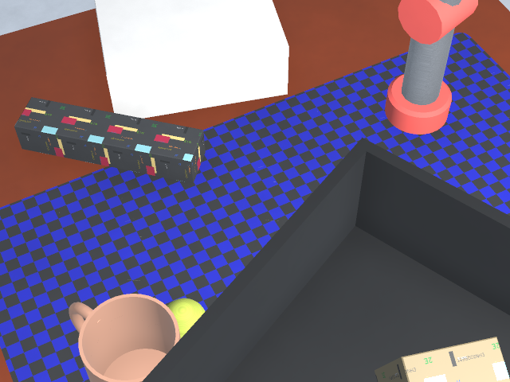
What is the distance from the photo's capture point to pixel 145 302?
702 millimetres

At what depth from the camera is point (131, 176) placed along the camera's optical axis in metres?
0.901

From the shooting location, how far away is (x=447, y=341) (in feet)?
2.539

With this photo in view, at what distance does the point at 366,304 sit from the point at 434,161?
0.200m

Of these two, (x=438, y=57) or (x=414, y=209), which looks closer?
(x=414, y=209)

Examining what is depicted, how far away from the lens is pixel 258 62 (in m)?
0.924

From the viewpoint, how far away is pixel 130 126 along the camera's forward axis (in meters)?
0.893

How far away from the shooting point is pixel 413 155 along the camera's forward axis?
36.04 inches

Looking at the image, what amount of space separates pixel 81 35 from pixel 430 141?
0.446 m

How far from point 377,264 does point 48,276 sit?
323mm

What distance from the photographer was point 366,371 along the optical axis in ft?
2.482

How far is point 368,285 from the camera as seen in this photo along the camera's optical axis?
2.663 ft

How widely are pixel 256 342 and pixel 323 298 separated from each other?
0.079 m

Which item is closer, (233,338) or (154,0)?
(233,338)

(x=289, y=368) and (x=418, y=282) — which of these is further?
(x=418, y=282)

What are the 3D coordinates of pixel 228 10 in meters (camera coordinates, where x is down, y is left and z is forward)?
(-0.204, 0.030, 0.951)

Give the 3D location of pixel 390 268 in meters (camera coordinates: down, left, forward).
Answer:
(0.076, -0.133, 0.823)
